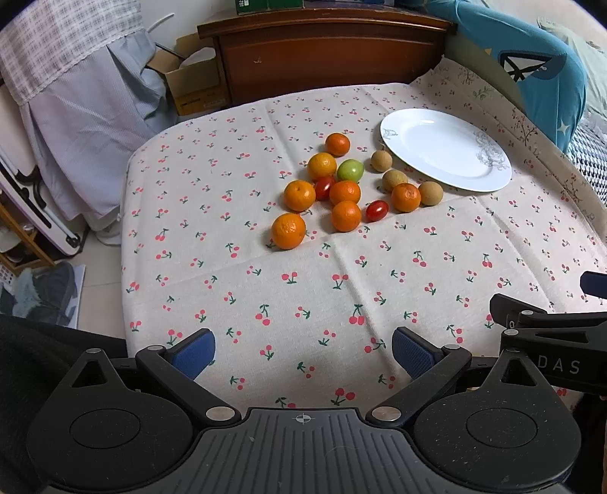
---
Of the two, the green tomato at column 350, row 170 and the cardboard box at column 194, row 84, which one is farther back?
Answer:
the cardboard box
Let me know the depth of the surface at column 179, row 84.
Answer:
52.3 centimetres
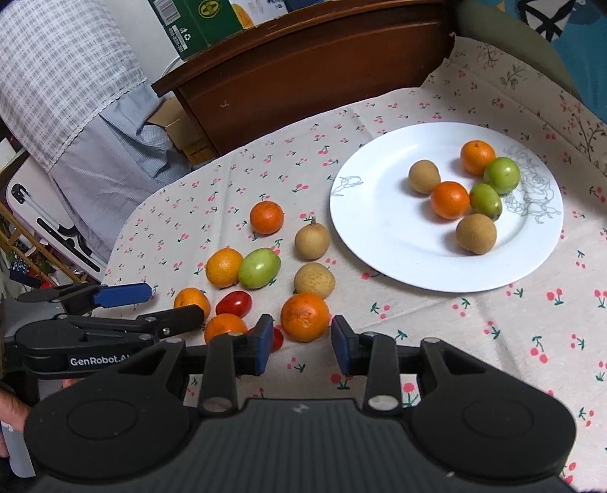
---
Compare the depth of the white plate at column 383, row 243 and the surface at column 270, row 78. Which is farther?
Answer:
the surface at column 270, row 78
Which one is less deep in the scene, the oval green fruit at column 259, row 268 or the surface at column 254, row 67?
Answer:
the oval green fruit at column 259, row 268
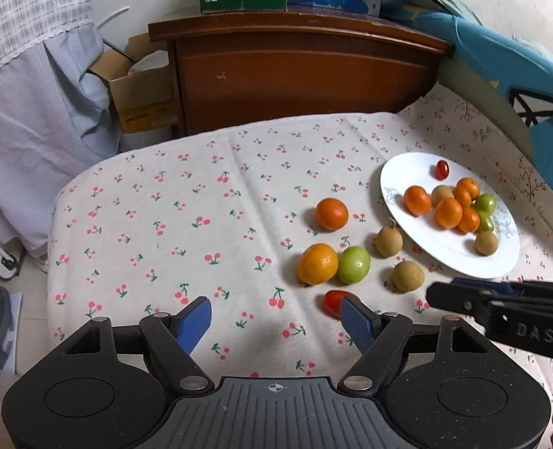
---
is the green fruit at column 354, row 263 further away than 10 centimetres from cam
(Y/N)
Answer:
Y
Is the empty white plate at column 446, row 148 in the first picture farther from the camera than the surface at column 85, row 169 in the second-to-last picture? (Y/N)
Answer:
N
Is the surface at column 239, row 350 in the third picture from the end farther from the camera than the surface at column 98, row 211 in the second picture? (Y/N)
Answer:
N
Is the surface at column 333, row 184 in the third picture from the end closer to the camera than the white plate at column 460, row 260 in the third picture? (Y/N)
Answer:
N
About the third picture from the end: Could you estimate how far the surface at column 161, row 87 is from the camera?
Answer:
51.6 centimetres
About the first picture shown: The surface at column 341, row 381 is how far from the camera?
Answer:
20.2 centimetres
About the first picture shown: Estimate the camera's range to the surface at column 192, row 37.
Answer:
61.7 centimetres
